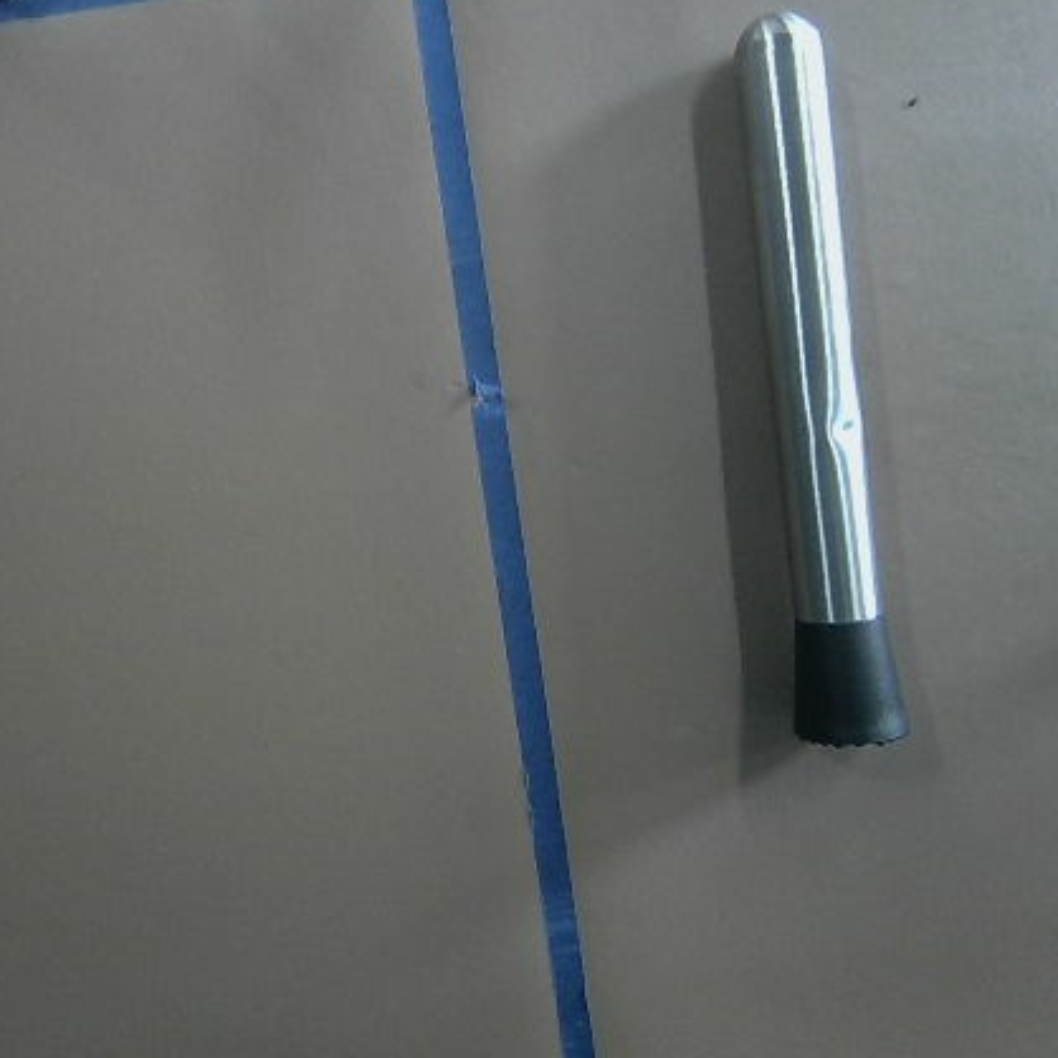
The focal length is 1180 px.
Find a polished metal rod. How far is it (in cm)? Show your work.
Position in the image: (849, 697)
Endpoints: (763, 18), (853, 741)
Apparent size = sqrt((853 - 763)^2 + (741 - 18)^2) = 729 px
Physical size ≈ 20.7 cm
Depth = focal length * physical size / apparent size = 1180 * 20.7 / 729 = 33.5 cm
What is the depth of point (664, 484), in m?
0.355
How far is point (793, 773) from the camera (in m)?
0.361
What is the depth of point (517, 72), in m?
0.347
